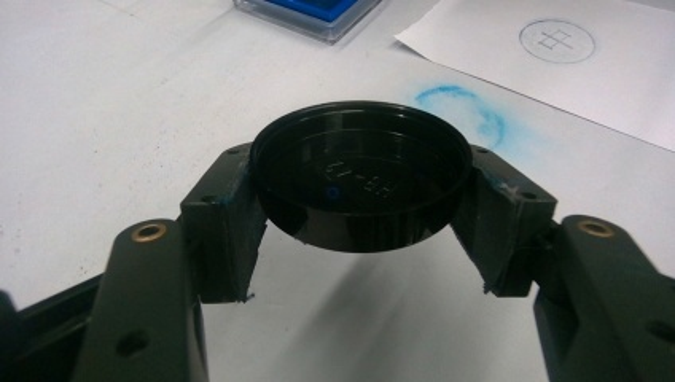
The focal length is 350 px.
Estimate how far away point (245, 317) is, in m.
0.129
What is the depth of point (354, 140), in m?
0.099
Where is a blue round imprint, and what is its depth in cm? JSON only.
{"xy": [448, 101], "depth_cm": 17.9}
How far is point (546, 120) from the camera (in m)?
0.167
